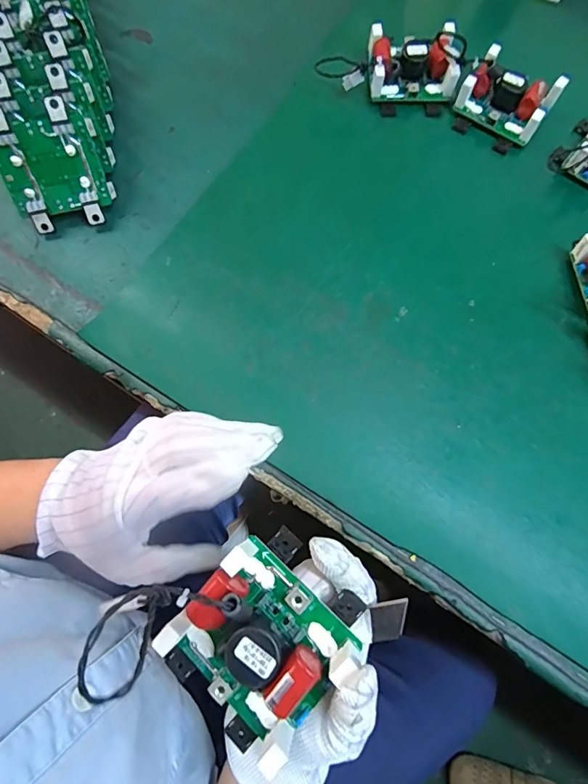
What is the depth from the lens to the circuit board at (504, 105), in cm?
43.5
